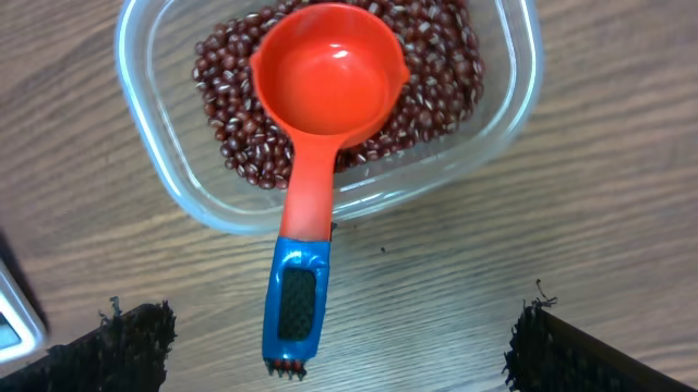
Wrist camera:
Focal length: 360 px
**Question:** If the gripper were to line up with the bowl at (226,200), would it shift left or right?
**Answer:** Relative to the gripper, the bowl is on the left.

**Question:** the orange scoop less than 7 cm from the end effector fingertips
Return a boolean.
**Answer:** false

**Question:** How far to go forward till I'm level with the bowl?
**Answer:** The fingertips would draw even with the bowl after a forward move of 7.4 cm.

**Question:** Robot, how far up or down in your own frame do you need to shift to line up with the bowl?
**Answer:** In the gripper's frame, the bowl's up/down displacement from the approach line is 0.1 cm up.

